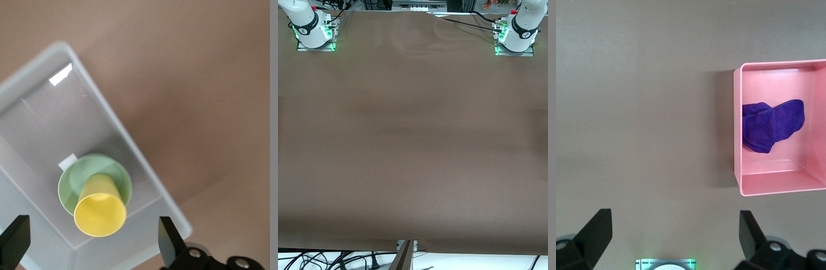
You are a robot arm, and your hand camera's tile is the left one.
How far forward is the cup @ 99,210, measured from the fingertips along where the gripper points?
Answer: 17.7 cm
